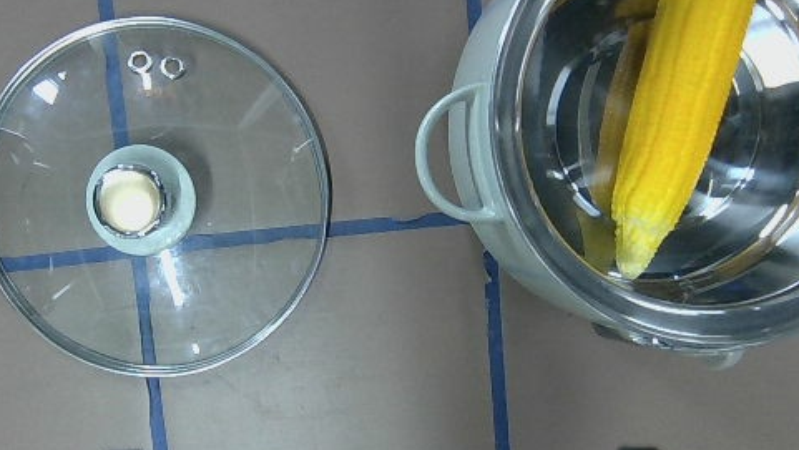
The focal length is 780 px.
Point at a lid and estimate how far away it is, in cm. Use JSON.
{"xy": [151, 191], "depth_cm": 45.8}
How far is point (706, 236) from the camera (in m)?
0.467
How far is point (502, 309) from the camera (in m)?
0.531
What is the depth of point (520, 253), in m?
0.408
